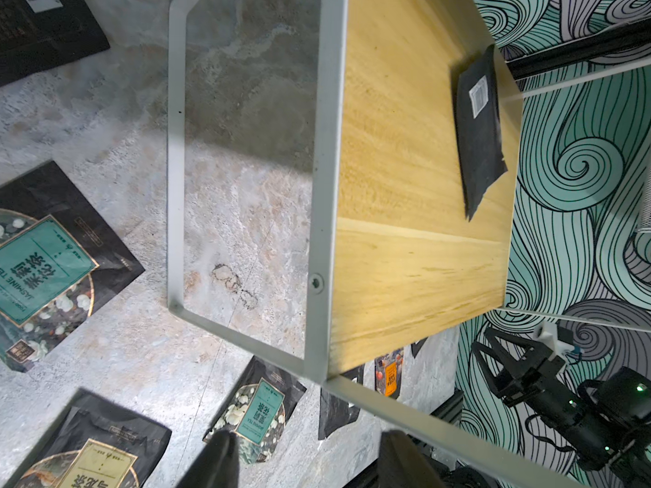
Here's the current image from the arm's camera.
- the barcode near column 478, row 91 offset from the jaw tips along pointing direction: 16.1 cm
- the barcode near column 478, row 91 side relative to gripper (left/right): right
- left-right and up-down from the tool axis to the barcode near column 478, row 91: right 10.8 cm / up 9.6 cm
